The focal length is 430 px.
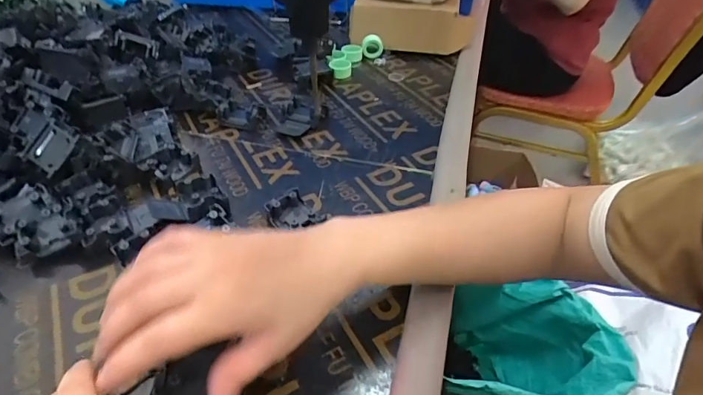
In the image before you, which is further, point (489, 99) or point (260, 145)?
point (489, 99)

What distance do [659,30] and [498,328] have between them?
0.832 m

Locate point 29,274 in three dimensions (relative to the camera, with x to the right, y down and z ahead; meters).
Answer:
(-0.283, 0.067, 0.377)

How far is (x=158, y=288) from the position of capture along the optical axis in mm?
232

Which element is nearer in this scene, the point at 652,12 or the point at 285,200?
the point at 285,200

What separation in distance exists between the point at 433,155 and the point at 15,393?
0.422 m

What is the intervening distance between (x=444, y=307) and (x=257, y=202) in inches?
8.51

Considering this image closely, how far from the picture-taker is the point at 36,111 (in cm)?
45.9

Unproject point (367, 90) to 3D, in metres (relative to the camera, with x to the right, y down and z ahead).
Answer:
(0.022, -0.151, 0.613)

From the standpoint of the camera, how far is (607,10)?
1.083 meters

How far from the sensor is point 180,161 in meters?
0.485

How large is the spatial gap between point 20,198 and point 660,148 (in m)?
1.760

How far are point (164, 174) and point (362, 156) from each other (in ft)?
0.709

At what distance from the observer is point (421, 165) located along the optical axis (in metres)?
0.486

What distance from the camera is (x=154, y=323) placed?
224 millimetres

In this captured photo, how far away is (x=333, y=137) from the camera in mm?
528

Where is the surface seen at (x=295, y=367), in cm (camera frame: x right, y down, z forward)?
(-4.1, 12.2, 31.0)

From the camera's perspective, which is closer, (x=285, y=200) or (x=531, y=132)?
(x=285, y=200)

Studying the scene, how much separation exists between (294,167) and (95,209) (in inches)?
7.88

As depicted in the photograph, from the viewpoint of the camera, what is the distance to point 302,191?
45.2cm

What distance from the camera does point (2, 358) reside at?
1.039ft

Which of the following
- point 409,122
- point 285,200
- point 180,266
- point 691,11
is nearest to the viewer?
point 180,266

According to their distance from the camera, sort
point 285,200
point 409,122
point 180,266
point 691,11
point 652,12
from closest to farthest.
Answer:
point 180,266
point 285,200
point 409,122
point 691,11
point 652,12
